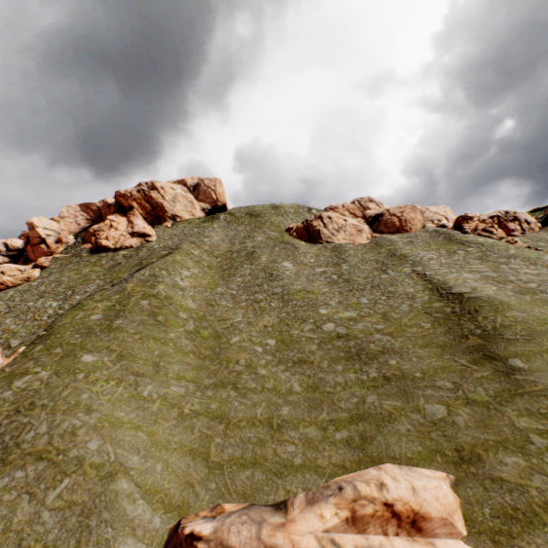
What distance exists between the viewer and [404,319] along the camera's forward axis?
90.8ft

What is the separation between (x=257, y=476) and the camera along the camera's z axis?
15456 mm

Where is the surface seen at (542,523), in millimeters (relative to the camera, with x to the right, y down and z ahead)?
(9958, 9241, 10764)

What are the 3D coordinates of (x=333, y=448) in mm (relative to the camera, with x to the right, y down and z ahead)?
(3279, 9617, 16591)

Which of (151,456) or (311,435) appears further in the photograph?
(311,435)

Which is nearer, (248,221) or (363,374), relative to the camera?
(363,374)

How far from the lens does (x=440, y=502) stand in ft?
37.6

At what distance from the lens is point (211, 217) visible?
75113mm

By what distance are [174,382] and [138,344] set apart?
5.61 metres

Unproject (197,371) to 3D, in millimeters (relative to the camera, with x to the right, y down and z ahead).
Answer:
(-6120, 7824, 24749)

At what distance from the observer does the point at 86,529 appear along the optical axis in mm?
12320

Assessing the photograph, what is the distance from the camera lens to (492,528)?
1110cm

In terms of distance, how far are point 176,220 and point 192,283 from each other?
126ft

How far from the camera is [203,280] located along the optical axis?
42.3 meters

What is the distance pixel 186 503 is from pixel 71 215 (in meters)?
77.2

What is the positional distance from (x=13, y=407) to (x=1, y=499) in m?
7.39

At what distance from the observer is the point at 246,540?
9.97 metres

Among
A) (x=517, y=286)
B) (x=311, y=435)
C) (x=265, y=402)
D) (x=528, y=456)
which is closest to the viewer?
(x=528, y=456)

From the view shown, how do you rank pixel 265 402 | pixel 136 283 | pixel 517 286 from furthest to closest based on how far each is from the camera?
pixel 136 283
pixel 517 286
pixel 265 402

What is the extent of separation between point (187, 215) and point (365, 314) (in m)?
56.5

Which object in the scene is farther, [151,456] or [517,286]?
[517,286]

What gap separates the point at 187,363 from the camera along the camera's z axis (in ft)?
83.4

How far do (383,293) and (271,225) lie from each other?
4010cm
